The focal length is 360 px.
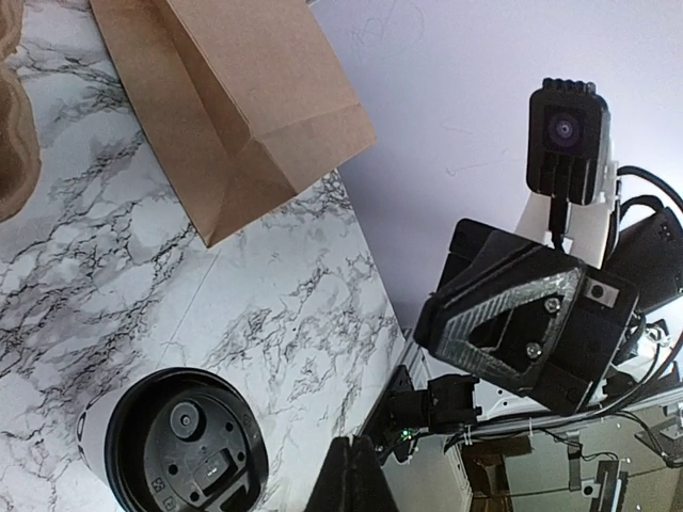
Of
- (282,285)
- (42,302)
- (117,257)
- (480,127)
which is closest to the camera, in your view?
(42,302)

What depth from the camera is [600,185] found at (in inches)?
5.11

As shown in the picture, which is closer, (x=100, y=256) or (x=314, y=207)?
(x=100, y=256)

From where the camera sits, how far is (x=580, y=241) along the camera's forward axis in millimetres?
155

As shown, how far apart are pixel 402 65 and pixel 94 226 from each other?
571 millimetres

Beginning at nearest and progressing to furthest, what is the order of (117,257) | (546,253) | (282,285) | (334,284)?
(546,253)
(117,257)
(282,285)
(334,284)

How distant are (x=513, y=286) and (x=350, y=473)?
0.272ft

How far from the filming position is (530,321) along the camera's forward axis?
0.14m

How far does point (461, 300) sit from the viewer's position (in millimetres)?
110

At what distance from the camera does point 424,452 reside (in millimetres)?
625

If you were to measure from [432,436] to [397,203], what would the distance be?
1.580ft

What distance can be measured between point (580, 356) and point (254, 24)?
0.38 meters

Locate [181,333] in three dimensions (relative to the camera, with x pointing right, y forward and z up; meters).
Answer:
(-0.140, 0.279, -0.059)

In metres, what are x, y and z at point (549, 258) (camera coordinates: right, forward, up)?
(0.084, 0.135, 0.002)

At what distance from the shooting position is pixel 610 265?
183 mm

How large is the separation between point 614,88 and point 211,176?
0.64 meters

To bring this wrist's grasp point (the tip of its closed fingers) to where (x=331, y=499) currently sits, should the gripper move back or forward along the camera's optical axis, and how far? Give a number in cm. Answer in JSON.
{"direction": "back", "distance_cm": 3.0}

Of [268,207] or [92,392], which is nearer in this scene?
[92,392]

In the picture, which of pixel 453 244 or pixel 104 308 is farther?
pixel 104 308

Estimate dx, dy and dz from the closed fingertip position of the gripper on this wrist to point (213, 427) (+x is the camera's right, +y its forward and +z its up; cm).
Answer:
(-6.4, 5.6, -2.4)

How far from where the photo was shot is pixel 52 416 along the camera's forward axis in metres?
0.16

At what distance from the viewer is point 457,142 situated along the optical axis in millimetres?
595

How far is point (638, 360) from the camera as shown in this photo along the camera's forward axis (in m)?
0.27

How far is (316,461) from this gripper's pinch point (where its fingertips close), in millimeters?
329

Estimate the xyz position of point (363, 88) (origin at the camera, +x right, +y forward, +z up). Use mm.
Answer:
(28, 628, 331)

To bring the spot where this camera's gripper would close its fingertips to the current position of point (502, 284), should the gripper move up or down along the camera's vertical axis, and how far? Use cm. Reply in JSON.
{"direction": "up", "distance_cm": 4.6}

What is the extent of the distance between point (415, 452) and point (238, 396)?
531 millimetres
